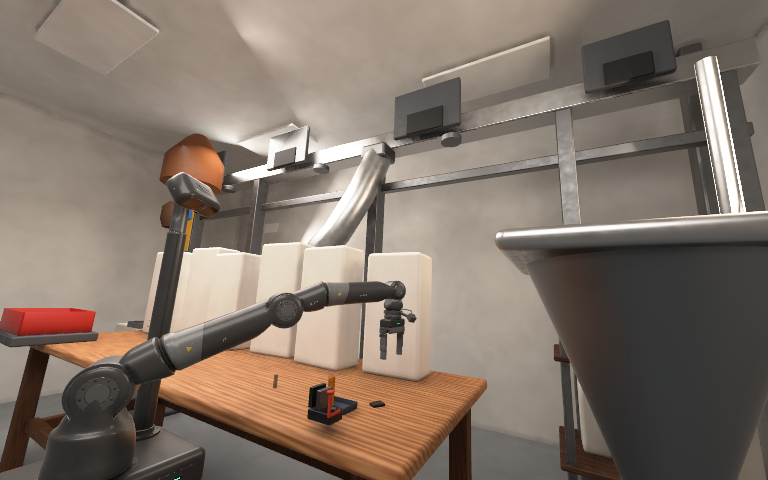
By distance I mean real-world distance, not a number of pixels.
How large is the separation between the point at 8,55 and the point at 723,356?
4.91 metres

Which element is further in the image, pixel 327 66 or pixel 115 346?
pixel 327 66

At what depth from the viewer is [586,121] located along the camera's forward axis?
3.06 metres

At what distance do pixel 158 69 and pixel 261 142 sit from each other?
4.137 feet

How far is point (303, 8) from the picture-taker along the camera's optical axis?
210.0 cm

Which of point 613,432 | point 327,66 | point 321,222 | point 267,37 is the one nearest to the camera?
point 613,432

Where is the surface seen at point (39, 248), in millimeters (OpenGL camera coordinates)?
(-3874, -96, -3365)

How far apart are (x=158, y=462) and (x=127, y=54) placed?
10.455 feet

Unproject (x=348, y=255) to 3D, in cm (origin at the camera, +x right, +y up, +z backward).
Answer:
(-19.7, -8.6, -166.0)

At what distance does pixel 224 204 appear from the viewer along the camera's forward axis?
209.41 inches

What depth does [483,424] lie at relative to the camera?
3.00m

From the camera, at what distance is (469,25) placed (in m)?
2.17

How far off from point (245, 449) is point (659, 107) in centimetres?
470.2

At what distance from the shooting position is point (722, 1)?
1926mm

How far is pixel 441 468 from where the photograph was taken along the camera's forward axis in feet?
7.36

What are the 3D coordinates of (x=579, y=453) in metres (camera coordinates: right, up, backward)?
(1.022, -1.117, -1.565)

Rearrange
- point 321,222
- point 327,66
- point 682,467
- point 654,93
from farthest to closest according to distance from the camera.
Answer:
point 321,222, point 327,66, point 654,93, point 682,467

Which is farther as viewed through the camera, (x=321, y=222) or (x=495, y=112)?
(x=321, y=222)

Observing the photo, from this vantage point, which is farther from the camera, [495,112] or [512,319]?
[512,319]

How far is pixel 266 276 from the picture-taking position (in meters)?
1.96

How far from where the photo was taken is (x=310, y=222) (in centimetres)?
469.6

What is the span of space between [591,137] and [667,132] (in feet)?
1.88

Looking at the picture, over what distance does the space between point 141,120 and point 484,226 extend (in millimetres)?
4250
